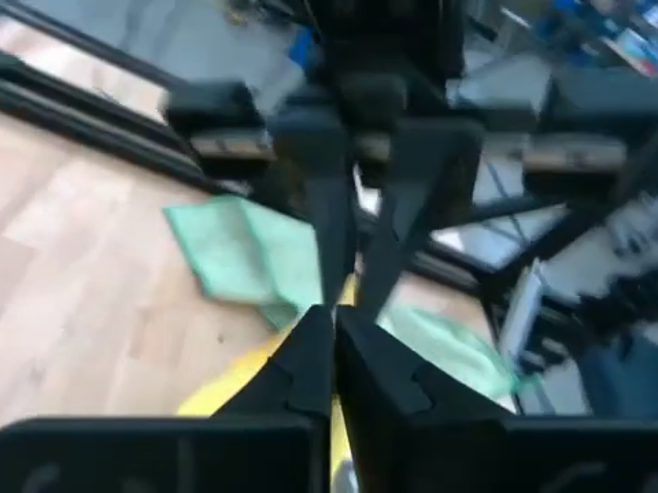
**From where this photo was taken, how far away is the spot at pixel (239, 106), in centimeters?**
18.4 cm

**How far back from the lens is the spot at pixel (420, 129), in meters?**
0.154 m

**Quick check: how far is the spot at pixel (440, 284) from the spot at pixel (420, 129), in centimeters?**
52.6 cm

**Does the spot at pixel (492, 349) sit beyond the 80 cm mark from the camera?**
Nope

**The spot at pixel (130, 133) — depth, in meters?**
0.503 m

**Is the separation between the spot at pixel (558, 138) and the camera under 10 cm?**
Nope

